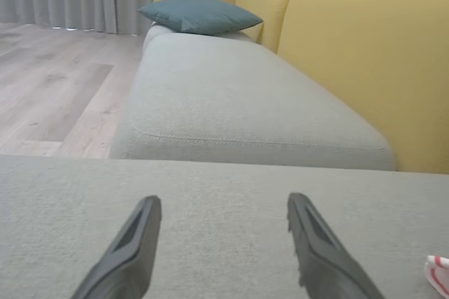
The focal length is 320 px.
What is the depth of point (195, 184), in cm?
35.2
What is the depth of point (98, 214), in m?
0.286
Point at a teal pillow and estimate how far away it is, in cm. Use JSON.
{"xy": [209, 16], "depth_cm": 152.7}
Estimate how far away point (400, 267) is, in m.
0.264
